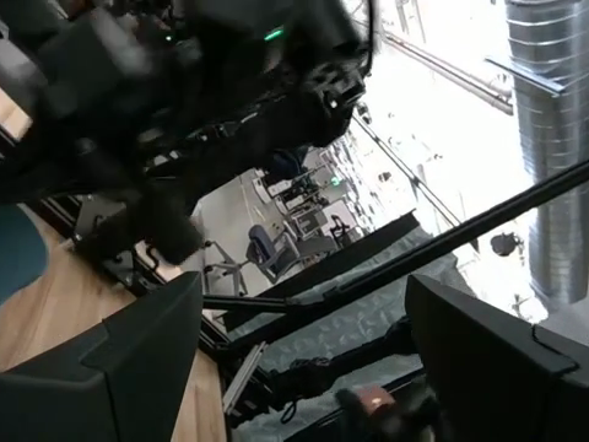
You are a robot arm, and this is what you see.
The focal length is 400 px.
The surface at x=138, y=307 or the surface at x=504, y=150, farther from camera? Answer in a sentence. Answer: It's the surface at x=504, y=150.
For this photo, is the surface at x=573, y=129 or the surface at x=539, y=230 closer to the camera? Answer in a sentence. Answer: The surface at x=573, y=129 is closest.
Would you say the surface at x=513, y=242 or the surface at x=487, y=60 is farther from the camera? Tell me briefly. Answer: The surface at x=513, y=242, by depth.
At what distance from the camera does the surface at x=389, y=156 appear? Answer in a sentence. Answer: The depth is 4.9 m.
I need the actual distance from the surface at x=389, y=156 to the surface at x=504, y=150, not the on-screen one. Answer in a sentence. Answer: They're about 1.4 m apart.
